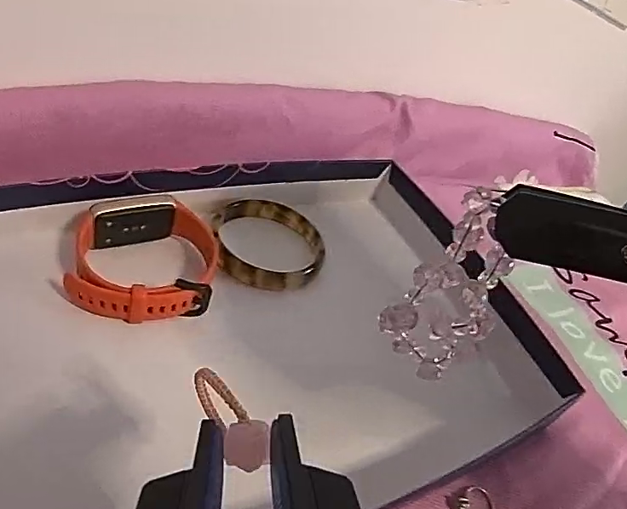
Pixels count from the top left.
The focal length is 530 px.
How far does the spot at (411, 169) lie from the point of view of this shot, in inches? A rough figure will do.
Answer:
17 inches
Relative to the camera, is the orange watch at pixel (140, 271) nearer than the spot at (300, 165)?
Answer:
yes
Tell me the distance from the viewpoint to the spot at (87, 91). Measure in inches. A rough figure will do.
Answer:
11 inches
